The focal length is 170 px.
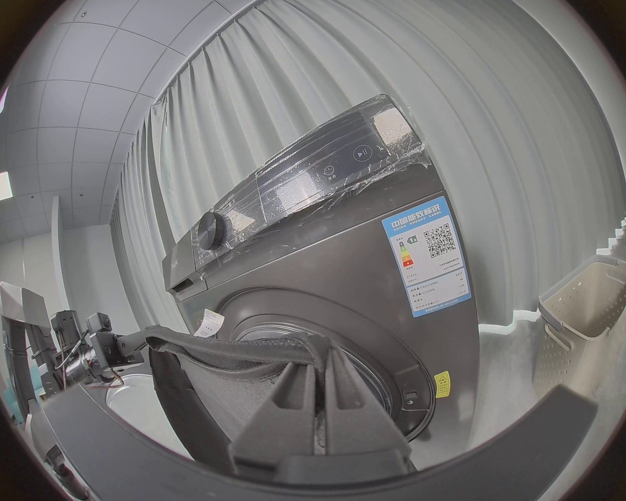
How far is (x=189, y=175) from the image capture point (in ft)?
3.238

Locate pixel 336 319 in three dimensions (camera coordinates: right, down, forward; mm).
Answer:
(29, 86, 207)

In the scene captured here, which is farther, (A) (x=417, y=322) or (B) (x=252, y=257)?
(B) (x=252, y=257)

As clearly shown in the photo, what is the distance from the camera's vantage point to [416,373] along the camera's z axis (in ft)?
0.577

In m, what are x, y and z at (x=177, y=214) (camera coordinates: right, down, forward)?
(-1.006, -0.262, 1.076)

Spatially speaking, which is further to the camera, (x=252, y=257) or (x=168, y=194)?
(x=168, y=194)

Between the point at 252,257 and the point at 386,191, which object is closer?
the point at 386,191

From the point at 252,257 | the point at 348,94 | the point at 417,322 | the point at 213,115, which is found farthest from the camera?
the point at 213,115

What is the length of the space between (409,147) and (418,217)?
0.066 metres

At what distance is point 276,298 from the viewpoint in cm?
23.6

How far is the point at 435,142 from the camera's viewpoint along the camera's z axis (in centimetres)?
55.1

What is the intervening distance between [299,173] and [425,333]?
0.228 m

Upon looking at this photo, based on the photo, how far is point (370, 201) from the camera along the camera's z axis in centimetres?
16.1

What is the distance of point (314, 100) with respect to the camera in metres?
0.676

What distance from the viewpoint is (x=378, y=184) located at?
15.3 cm

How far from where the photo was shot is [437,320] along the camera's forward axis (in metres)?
0.153

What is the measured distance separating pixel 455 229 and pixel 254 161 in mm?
951

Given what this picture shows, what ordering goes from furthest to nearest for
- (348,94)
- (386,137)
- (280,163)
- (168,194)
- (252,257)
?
(168,194), (348,94), (252,257), (280,163), (386,137)

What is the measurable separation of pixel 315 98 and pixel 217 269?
0.886 m

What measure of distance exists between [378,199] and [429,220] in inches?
2.11

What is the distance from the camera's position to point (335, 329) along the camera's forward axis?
21.2cm

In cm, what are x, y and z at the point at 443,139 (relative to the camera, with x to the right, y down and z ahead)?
(53.5, -45.8, 53.1)

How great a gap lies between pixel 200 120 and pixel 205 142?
0.722 ft
